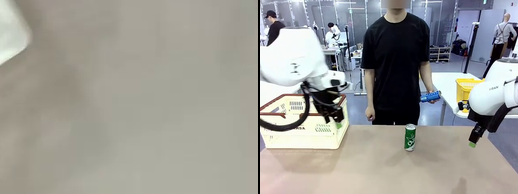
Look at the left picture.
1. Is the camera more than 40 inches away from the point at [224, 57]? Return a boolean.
False
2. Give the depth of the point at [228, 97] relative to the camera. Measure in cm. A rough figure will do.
37 centimetres, roughly.
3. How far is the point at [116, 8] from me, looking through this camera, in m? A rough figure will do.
It's 0.34 metres away.
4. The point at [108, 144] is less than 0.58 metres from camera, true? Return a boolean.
True
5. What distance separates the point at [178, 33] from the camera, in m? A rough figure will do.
About 0.35 metres from the camera.
